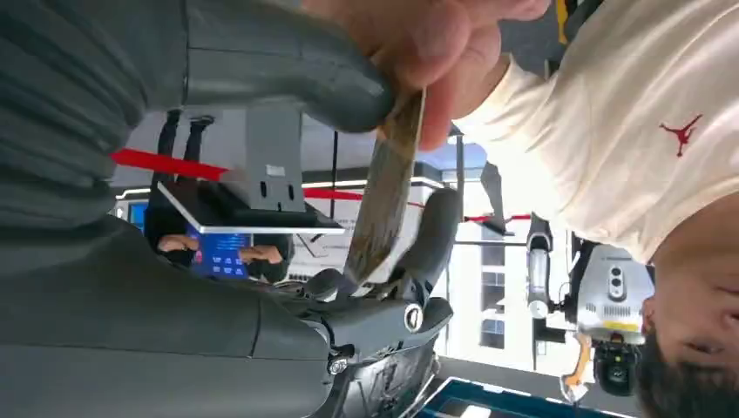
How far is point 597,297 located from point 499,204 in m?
1.887

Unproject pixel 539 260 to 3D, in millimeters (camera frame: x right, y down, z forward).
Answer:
(749, 217, 1659)

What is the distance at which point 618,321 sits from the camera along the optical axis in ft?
4.758

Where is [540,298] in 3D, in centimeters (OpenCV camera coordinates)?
(74.7, 37.9, 164.3)

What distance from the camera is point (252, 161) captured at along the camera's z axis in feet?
3.527

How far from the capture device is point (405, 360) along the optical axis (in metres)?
3.281

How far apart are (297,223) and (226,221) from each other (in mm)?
243

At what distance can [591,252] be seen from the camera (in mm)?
1526

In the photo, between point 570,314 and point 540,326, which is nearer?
point 570,314

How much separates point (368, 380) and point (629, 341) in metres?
1.748

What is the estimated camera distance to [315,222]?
1.209 m

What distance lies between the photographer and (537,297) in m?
1.650

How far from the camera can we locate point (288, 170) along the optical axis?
1.174 metres

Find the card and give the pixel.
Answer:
(383,204)

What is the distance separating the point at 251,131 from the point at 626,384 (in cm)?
176.7

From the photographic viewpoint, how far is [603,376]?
1.594 metres
